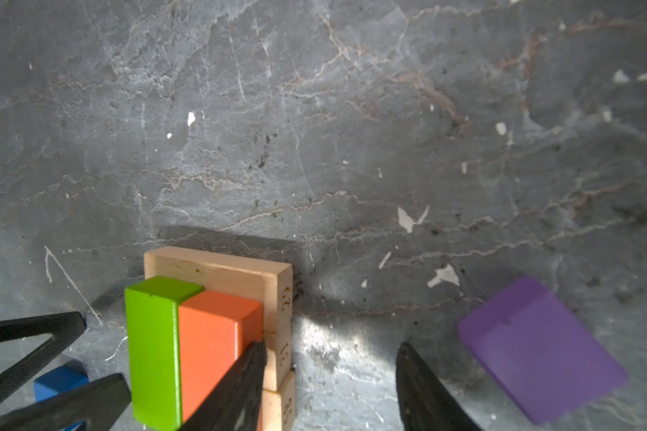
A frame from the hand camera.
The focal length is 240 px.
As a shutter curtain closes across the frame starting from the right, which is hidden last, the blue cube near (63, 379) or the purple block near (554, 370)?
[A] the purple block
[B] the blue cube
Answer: B
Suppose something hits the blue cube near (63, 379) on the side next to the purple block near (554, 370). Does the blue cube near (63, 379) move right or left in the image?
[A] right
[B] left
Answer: B
